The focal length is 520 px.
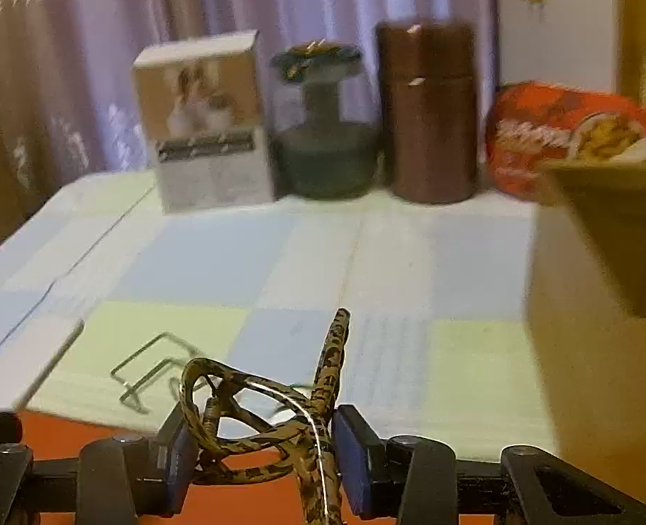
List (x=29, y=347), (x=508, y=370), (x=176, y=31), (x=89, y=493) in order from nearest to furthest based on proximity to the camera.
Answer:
(x=89, y=493), (x=508, y=370), (x=29, y=347), (x=176, y=31)

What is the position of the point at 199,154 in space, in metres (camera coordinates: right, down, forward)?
(-0.133, -0.120, 0.568)

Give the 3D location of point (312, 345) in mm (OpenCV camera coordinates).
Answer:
(-8, 61, 393)

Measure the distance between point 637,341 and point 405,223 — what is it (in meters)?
0.373

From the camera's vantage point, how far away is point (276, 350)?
391 mm

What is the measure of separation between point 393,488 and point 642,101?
0.654 m

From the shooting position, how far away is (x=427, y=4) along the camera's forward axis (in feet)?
4.206

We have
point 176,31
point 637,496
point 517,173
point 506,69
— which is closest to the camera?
point 637,496

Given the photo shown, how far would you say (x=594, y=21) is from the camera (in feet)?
2.006

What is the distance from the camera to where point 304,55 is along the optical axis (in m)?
0.536

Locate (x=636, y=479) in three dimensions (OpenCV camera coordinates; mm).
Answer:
(121, 78, 165)

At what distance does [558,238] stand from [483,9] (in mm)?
1181

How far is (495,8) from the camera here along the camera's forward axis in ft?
4.025

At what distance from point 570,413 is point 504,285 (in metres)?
0.184

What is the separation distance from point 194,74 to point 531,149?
1.196 feet

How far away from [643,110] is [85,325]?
1.896ft

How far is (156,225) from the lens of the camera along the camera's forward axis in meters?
0.587

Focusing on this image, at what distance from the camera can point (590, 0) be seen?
609mm

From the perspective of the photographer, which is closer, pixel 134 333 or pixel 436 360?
pixel 436 360

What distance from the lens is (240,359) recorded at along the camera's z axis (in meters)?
0.386

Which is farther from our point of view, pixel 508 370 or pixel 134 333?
pixel 134 333

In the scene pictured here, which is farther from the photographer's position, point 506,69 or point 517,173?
point 506,69

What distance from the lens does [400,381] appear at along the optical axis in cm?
35.3
